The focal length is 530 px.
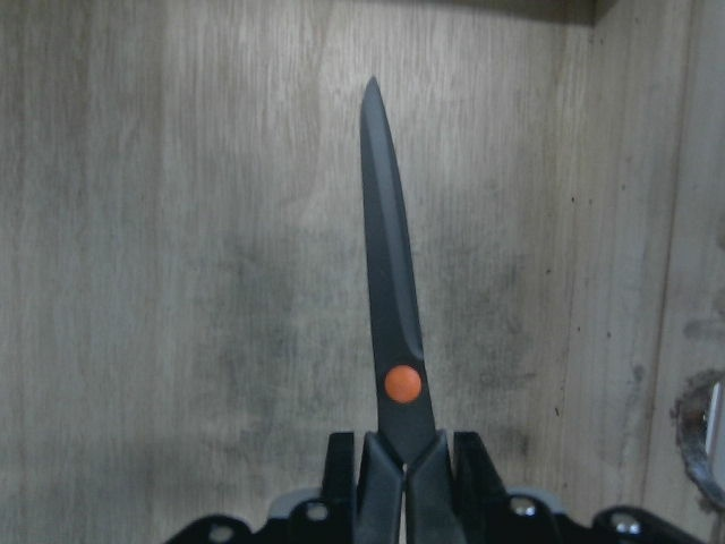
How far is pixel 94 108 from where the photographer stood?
6.57 inches

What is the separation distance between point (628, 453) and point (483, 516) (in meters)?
0.092

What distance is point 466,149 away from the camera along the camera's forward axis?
19.2 cm

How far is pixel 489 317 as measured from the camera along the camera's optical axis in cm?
20.3

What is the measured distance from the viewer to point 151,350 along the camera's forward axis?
7.08 inches

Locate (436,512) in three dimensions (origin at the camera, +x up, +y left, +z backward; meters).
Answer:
(-0.063, -0.019, -0.139)

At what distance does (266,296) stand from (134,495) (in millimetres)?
85

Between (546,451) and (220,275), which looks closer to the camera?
(220,275)

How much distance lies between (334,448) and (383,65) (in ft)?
0.416

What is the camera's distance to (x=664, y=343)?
0.169m

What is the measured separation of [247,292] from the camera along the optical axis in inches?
7.22

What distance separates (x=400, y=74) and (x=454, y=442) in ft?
0.405

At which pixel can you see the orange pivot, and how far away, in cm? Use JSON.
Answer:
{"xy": [401, 384], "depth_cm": 14.1}

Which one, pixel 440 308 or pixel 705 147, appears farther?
pixel 440 308

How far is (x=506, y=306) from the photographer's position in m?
0.204

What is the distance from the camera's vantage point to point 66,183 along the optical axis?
168mm

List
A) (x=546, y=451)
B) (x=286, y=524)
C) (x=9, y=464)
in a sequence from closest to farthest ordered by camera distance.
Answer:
(x=286, y=524)
(x=9, y=464)
(x=546, y=451)

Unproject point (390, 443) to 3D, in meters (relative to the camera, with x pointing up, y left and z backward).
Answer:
(-0.046, -0.007, -0.143)
